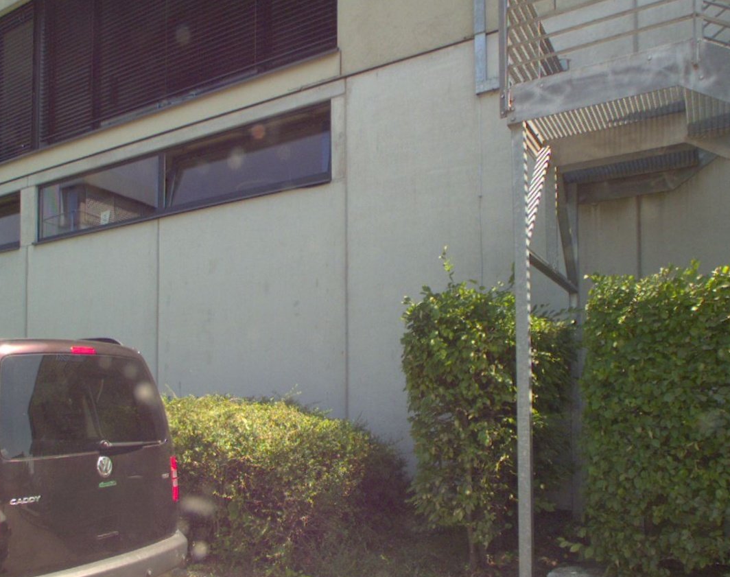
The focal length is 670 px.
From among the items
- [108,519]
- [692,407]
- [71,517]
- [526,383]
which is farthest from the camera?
[526,383]

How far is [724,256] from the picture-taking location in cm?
621

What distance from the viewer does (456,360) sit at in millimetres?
4596

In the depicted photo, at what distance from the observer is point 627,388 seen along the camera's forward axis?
4.13 m

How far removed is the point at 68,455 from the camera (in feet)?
11.5

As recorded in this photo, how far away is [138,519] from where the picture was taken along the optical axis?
12.3 feet

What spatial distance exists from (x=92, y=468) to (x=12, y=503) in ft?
1.77

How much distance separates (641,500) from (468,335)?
1.42m

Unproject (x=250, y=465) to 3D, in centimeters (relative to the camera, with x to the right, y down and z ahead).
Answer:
(-89, 133, 488)

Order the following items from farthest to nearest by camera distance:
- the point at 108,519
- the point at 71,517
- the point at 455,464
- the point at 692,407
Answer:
the point at 455,464, the point at 692,407, the point at 108,519, the point at 71,517

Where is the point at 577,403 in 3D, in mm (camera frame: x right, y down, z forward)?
(1226, 699, 4203)

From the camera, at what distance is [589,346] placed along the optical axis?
4.25 meters

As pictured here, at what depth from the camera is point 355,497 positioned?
17.3ft

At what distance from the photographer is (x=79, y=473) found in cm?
350

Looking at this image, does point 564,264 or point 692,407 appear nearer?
point 692,407

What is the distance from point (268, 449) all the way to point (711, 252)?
4.07 metres

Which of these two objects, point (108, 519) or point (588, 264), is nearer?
point (108, 519)

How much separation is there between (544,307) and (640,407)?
2681 millimetres

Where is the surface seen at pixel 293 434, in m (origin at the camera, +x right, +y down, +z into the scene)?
(-0.60, 1.14, 5.13)

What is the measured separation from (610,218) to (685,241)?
2.08 feet

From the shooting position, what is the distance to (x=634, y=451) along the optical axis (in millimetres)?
4109

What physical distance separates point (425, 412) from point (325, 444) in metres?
0.90

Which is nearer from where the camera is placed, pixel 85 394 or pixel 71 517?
pixel 71 517
